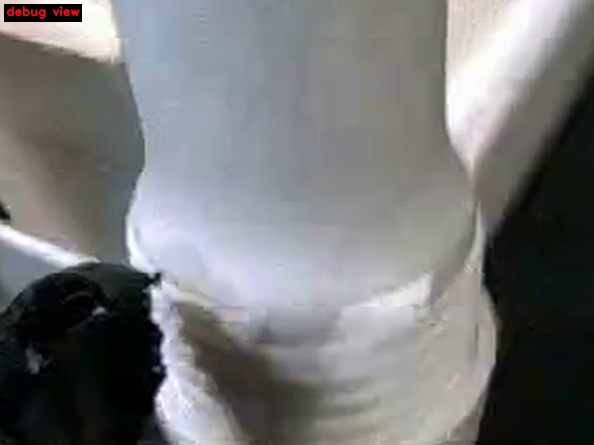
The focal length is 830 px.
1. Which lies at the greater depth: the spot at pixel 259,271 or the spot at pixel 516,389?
I think the spot at pixel 516,389.
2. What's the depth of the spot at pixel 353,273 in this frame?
About 10.4 centimetres.
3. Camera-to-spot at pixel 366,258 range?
I'd estimate 10.4 centimetres.
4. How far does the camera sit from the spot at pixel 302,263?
Around 10.3 centimetres.
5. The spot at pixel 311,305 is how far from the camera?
I'd estimate 10.5 centimetres.
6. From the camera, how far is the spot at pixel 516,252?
The camera is 20.8 centimetres from the spot at pixel 516,252.
